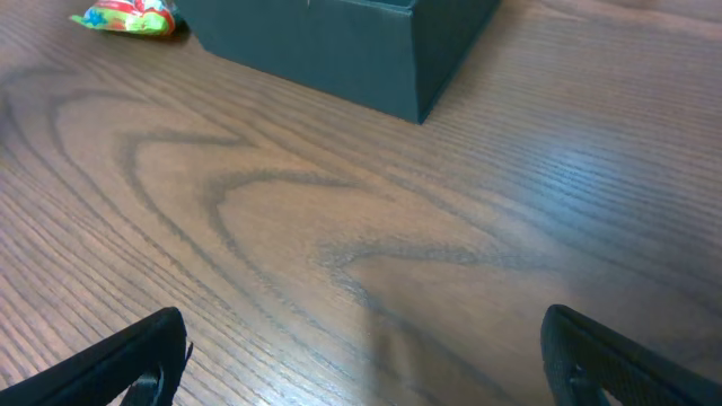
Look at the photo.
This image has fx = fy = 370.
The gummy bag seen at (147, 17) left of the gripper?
yep
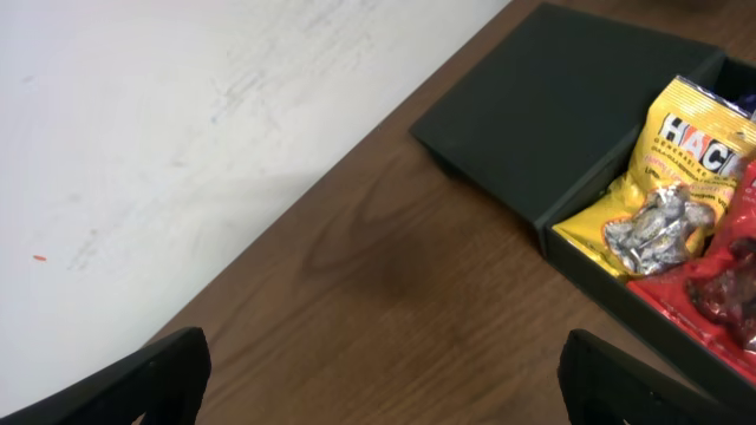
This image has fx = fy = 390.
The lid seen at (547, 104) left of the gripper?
nope
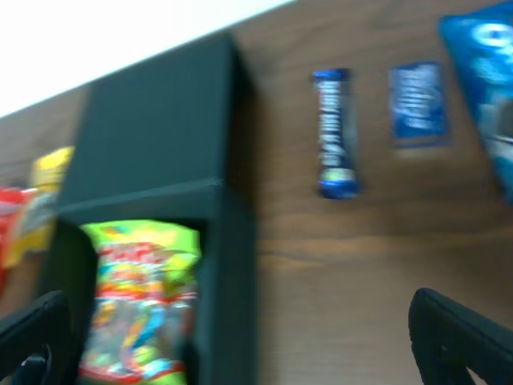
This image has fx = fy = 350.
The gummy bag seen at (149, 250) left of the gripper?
yep
